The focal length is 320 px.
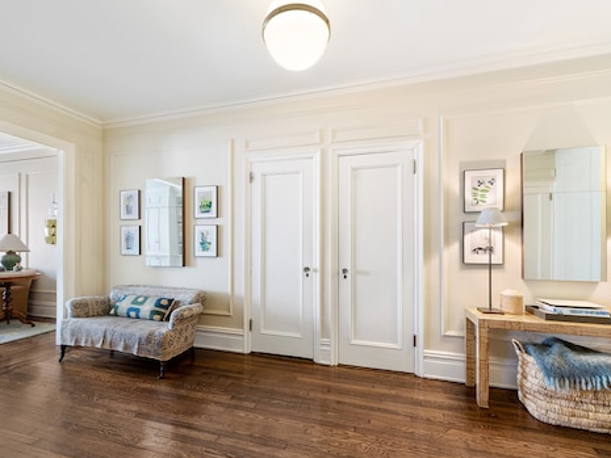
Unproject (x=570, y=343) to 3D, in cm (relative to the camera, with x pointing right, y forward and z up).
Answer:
(209, 264, -92)

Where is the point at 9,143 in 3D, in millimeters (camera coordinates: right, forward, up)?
(-4854, 5119, 1389)

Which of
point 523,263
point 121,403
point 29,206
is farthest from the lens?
point 29,206

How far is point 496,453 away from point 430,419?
1.42 feet

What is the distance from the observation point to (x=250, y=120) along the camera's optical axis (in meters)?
3.69

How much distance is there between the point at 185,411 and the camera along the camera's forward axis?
7.45ft

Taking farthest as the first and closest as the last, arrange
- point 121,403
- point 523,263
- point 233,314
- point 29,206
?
point 29,206
point 233,314
point 523,263
point 121,403

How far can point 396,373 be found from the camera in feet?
10.1

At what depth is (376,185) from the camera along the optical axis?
328 centimetres

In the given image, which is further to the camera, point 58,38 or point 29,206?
point 29,206

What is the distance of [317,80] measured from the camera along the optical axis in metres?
3.28

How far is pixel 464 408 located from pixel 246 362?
2.00m

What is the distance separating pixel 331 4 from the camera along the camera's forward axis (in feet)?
7.52

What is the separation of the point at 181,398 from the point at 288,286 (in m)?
1.49

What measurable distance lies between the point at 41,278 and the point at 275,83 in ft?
16.3

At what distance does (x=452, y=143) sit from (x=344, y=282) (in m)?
1.65

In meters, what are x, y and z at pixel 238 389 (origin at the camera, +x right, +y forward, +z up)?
(-0.58, 2.66, -1.37)

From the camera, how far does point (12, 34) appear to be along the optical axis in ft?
8.12

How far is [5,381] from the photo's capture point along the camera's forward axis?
8.69ft

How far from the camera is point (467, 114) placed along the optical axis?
3.08 metres

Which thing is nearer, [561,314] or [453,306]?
[561,314]

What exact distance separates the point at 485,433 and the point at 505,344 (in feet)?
3.24
